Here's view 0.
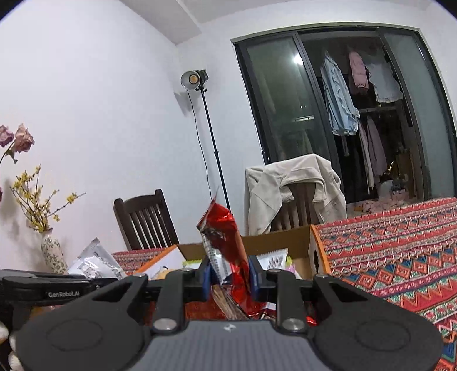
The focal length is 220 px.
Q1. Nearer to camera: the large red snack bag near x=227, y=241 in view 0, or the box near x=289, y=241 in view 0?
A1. The closer one is the large red snack bag.

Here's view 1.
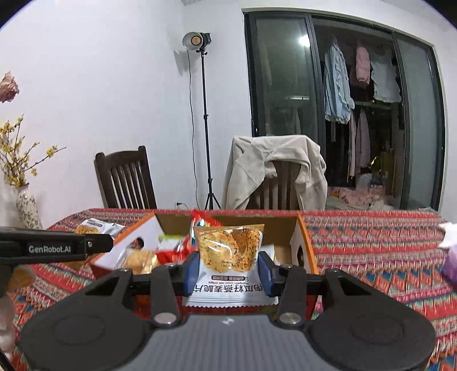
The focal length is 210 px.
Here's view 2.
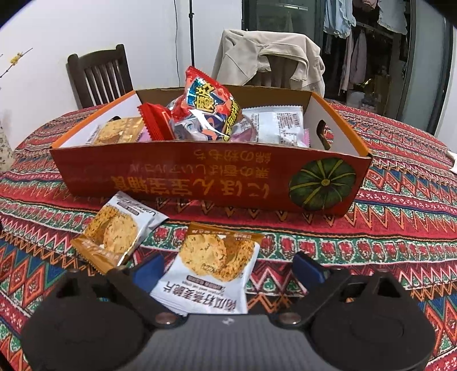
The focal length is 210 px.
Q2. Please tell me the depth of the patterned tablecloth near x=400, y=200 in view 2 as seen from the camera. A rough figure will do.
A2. Maybe 21 centimeters.

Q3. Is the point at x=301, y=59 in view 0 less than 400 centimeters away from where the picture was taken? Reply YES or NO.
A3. YES.

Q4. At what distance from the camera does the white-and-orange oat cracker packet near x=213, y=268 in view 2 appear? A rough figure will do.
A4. Somewhere near 14 centimeters.

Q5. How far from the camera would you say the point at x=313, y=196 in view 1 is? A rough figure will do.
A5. The camera is 110 centimeters from the point at x=313, y=196 in view 1.

